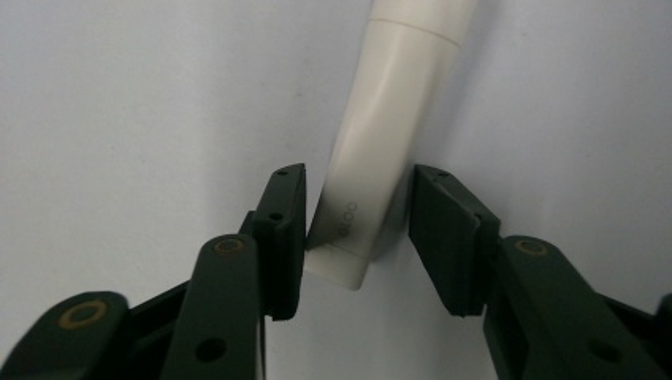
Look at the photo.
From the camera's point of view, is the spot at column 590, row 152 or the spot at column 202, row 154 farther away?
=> The spot at column 202, row 154
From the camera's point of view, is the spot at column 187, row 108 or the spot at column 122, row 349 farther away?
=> The spot at column 187, row 108
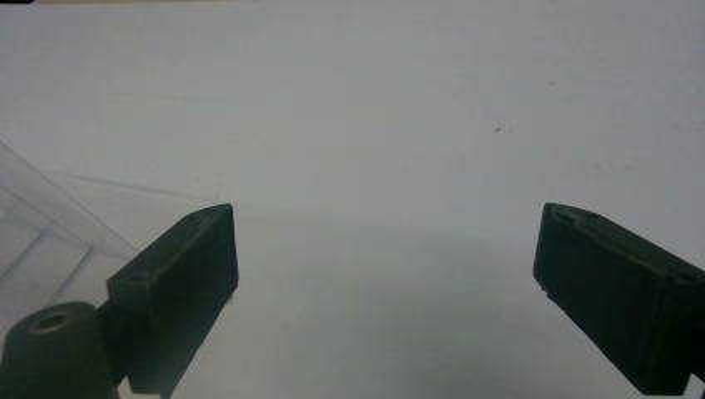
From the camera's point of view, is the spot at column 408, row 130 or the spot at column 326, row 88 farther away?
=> The spot at column 326, row 88
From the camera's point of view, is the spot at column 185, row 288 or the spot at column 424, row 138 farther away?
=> The spot at column 424, row 138
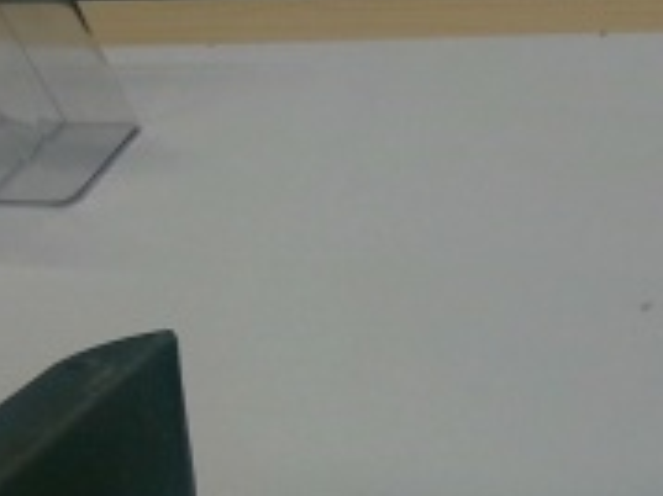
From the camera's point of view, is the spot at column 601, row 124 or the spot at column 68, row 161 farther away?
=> The spot at column 68, row 161
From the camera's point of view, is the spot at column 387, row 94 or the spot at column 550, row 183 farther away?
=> The spot at column 387, row 94
